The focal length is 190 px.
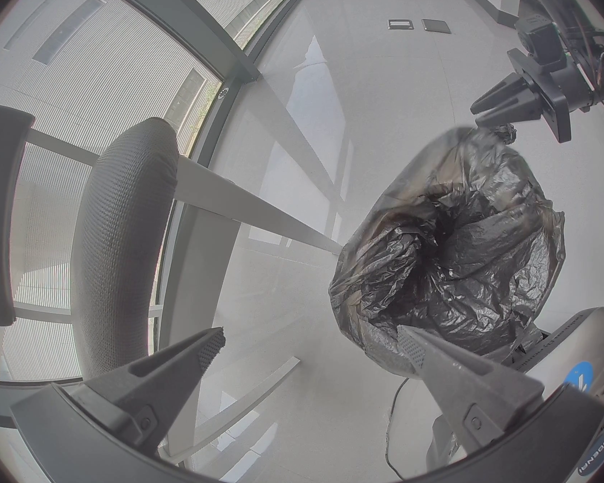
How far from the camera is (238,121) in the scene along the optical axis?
2.279 feet

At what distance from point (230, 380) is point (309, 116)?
951 millimetres

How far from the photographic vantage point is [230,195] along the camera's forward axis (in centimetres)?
12.8

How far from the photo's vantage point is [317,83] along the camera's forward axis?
1.871 feet

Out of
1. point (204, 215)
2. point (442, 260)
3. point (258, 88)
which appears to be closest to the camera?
point (204, 215)

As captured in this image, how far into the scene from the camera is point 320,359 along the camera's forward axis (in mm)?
438

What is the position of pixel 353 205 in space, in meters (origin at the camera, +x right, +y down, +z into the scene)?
(0.133, -0.092, 0.464)

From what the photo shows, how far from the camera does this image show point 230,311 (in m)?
0.57

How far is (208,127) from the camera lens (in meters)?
0.68

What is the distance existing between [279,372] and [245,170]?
0.63m

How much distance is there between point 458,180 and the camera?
0.17 meters

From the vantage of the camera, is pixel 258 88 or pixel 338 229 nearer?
pixel 338 229

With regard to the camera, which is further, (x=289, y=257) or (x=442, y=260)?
(x=289, y=257)

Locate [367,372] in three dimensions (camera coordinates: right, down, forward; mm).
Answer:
(160, 326, 388)

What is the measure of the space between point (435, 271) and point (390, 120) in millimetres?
453

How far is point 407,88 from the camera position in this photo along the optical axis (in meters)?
0.43

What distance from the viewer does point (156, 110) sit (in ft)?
1.70

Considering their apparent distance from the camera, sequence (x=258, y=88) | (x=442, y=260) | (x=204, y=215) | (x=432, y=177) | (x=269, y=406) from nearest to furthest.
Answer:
(x=204, y=215), (x=432, y=177), (x=442, y=260), (x=269, y=406), (x=258, y=88)

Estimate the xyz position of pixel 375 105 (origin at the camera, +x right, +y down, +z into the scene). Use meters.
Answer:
(0.225, -0.422, 0.472)

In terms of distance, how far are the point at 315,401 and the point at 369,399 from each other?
150 millimetres

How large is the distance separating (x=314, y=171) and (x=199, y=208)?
0.46 metres

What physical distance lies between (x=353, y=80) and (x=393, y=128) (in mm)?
271

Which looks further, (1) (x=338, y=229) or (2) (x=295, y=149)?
(2) (x=295, y=149)
